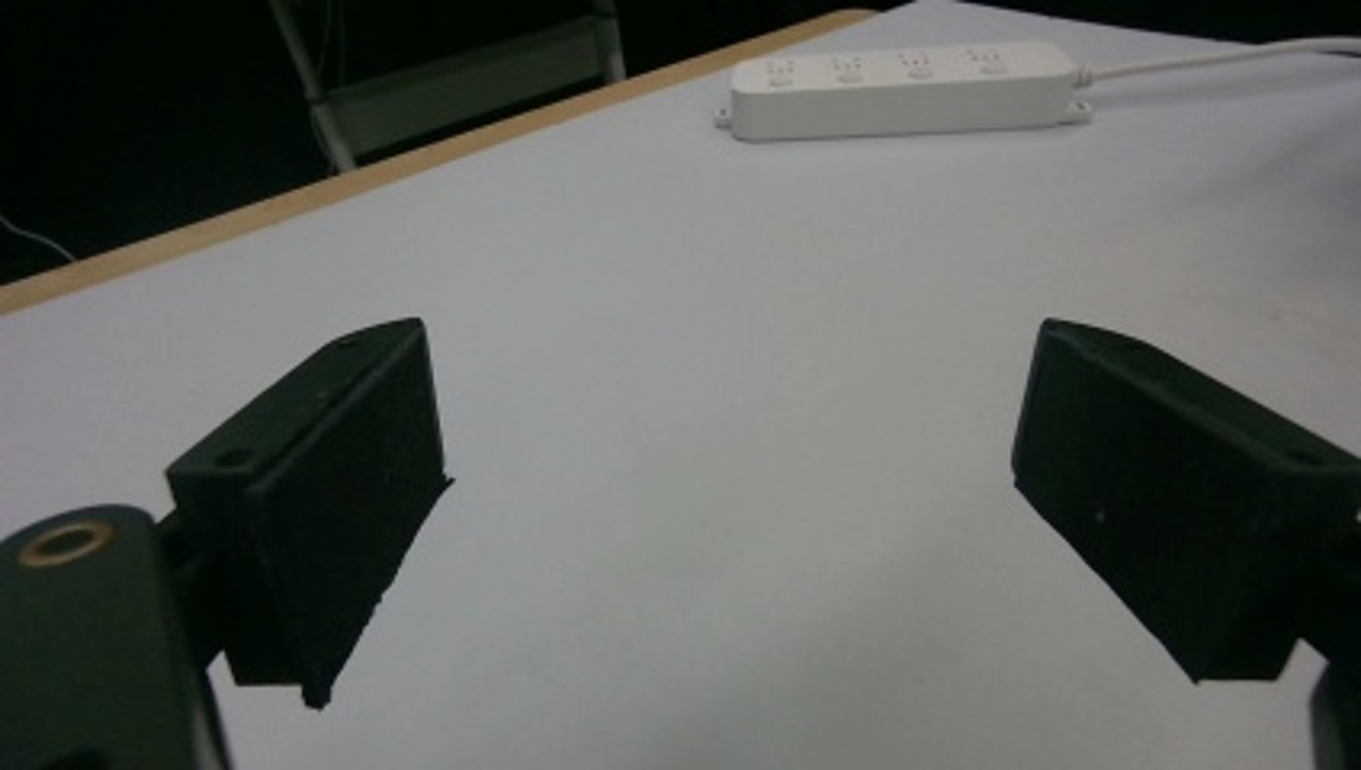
* **depth of the power strip:** 16.0 inches
* **object length the power strip:** 7.9 inches
